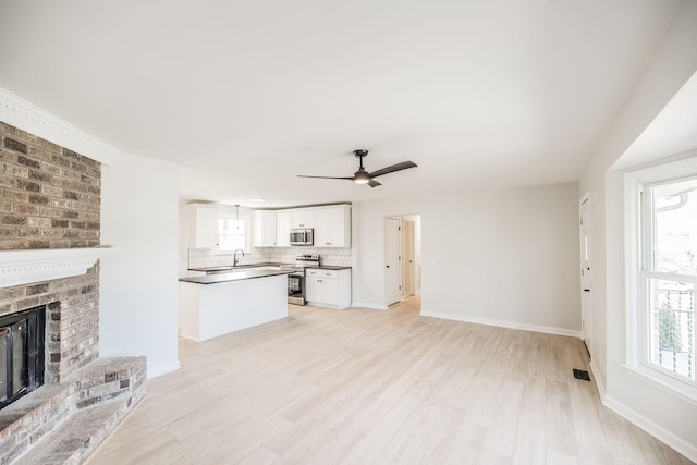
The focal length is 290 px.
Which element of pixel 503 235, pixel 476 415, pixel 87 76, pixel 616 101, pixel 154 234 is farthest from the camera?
pixel 503 235

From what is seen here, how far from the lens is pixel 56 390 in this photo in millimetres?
2230

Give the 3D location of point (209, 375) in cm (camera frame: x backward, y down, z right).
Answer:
(-326, 159, -155)

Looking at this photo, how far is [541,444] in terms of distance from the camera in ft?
7.01

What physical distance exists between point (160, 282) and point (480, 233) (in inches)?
195

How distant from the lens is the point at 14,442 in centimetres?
181

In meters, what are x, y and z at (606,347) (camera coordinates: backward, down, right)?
(-2.66, 1.05, 2.34)

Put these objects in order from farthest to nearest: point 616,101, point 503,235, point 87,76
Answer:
point 503,235 → point 616,101 → point 87,76

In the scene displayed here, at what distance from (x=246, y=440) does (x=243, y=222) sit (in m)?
6.26

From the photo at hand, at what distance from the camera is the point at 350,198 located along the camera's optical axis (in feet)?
20.6

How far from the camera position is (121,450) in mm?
2086

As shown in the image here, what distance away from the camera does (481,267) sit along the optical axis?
5.29 m

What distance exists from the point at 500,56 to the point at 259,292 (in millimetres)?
4853

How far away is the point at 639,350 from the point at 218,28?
12.1 feet

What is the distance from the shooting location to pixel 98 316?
2820 millimetres

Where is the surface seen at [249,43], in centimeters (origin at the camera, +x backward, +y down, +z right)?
(-135, -88, -46)

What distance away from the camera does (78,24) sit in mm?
1242

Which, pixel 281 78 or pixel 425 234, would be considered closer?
pixel 281 78

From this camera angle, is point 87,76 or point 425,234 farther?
point 425,234

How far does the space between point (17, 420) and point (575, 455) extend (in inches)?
145

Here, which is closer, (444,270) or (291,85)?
(291,85)

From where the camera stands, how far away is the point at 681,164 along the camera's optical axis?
7.01ft

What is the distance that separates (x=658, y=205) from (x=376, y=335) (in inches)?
140
